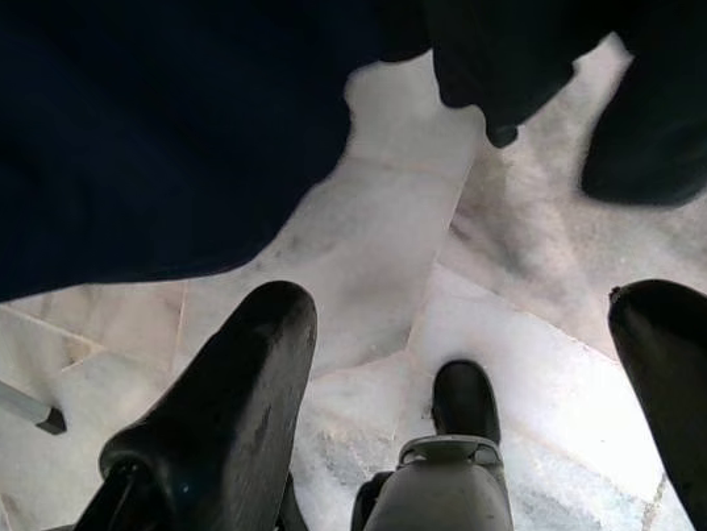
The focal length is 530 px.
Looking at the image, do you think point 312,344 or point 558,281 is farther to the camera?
point 558,281

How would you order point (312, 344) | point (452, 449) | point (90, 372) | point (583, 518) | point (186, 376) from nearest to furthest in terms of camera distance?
point (186, 376) → point (312, 344) → point (452, 449) → point (583, 518) → point (90, 372)

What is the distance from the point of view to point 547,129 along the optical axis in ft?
1.940

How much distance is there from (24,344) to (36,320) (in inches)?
1.51

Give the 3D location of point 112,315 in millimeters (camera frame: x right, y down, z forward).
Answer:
(-323, 67, 725)

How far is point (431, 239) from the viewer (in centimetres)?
62.1

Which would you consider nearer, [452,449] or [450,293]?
[452,449]

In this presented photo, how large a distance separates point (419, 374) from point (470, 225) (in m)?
0.185

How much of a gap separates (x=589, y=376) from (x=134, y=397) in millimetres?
570

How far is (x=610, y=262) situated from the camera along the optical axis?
57.3 cm

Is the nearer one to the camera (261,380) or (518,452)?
(261,380)

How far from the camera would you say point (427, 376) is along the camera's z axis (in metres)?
0.619

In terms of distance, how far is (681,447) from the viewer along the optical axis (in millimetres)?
79

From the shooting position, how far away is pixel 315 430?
2.139 feet

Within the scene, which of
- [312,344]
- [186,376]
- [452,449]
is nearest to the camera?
[186,376]

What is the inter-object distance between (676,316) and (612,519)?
0.606 m

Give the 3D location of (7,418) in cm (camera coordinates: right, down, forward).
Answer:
(-48.5, 21.4, 76.7)

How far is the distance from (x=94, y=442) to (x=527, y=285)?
603mm

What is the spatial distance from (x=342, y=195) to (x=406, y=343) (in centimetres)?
19.4

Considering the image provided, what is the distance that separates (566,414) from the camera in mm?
581

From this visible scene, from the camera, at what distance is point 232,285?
0.682 m

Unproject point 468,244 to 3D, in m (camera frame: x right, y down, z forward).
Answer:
(0.134, -0.024, 0.611)

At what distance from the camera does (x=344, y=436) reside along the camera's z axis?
643mm
